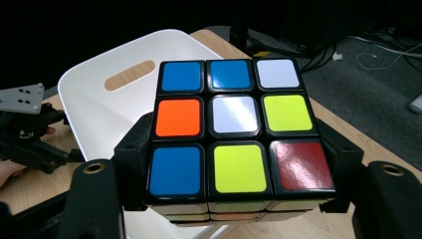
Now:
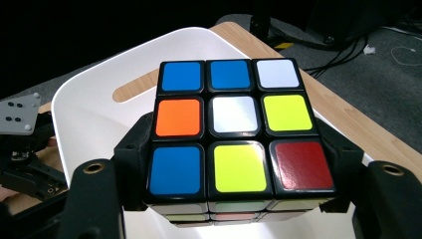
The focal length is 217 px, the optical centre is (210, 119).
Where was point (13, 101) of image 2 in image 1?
[22, 88]
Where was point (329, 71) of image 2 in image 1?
[303, 76]
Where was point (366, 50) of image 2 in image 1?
[335, 56]
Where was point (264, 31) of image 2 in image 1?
[242, 41]
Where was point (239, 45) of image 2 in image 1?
[212, 49]
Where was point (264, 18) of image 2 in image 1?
[242, 29]
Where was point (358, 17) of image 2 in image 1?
[325, 27]
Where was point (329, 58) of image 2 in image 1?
[303, 64]
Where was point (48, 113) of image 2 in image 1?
[47, 104]
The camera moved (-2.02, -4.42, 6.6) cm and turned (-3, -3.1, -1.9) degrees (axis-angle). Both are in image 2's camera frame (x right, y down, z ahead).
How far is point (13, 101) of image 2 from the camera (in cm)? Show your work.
Match in image 1: (22, 88)
Lens distortion: small
With the camera's turn undone = (22, 88) rotated by (3, 3.1, 1.9) degrees = (41, 72)
Disparity in y = 72 - 101 = -29 px
Pixels from centre = 72 - 119 = -47 px
Depth = (focal length × move down - pixels from centre × move ahead) / disparity = (217 × (-4.42) - (-47) × 6.6) / (-29) = (-959.14 - (-310.2)) / (-29) = -648.94 / (-29) = 22.4 cm
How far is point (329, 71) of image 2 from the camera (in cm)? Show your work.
Match in image 1: (303, 76)
Lens distortion: small
With the camera's turn undone = (303, 76) rotated by (3, 3.1, 1.9) degrees = (320, 66)
Disparity in x = 320 - 329 = -9 px, too small to triangulate
Estimated depth ≈ 122.9 cm
